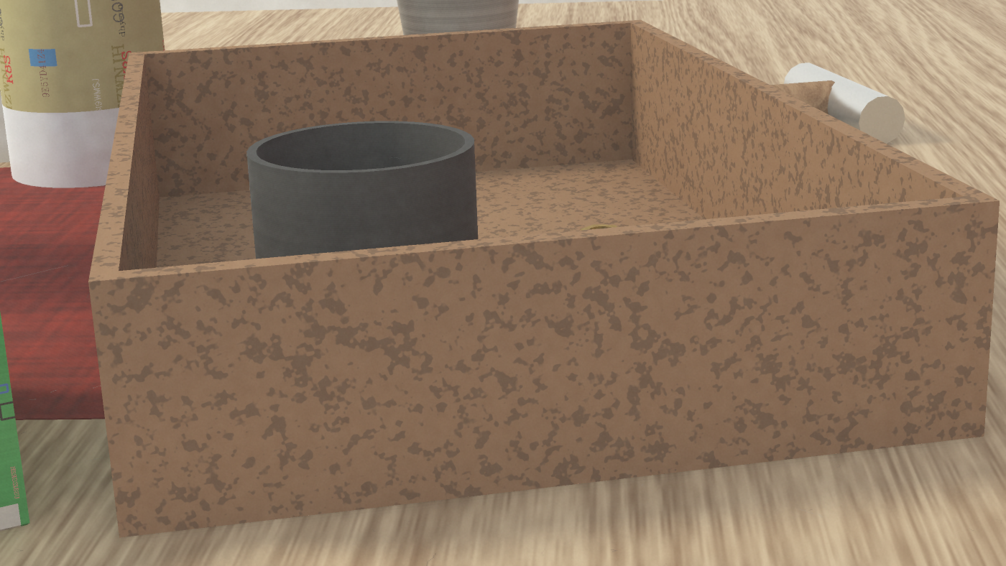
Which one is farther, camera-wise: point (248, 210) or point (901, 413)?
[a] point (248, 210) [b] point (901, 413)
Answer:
[a] point (248, 210)
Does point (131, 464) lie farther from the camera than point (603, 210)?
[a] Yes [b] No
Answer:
[b] No
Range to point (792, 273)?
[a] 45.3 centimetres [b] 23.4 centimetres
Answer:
[a] 45.3 centimetres
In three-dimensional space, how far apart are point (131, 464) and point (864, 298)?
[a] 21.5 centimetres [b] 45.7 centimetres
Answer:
[a] 21.5 centimetres
